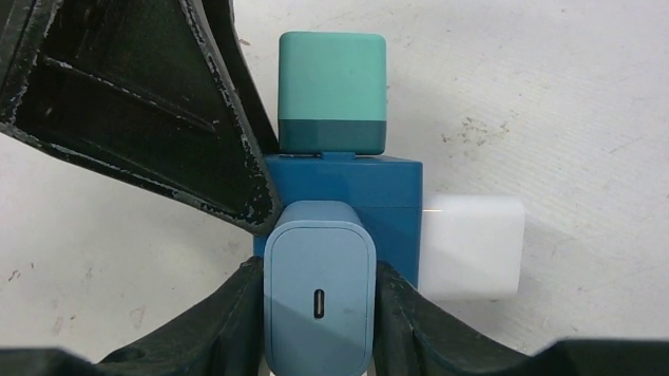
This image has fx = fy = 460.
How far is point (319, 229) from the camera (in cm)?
11.1
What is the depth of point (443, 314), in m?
0.10
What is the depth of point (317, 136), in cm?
17.0
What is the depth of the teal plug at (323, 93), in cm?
17.4
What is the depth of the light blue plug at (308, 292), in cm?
11.3
